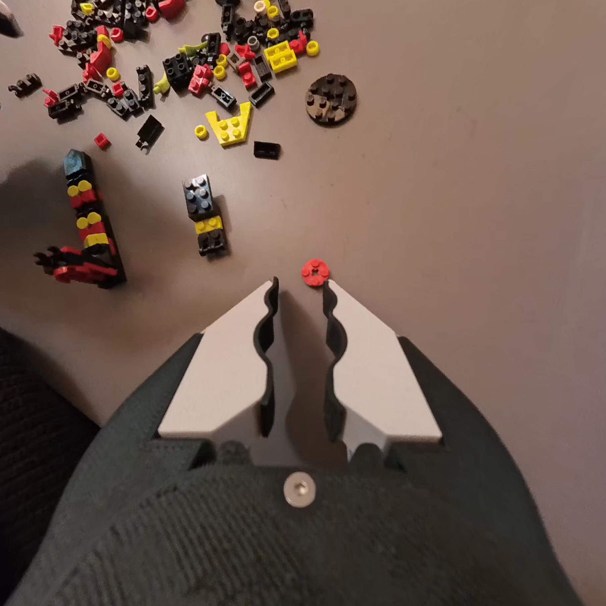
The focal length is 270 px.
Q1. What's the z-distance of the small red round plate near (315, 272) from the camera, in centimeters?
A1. Around 15.9 cm.

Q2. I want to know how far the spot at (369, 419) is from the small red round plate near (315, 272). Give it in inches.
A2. Around 4.1 in, point to point.

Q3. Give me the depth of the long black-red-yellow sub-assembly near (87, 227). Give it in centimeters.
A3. Estimated at 17.3 cm.

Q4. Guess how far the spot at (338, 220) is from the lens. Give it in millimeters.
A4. Around 161 mm.

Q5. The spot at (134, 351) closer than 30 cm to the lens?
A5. Yes.

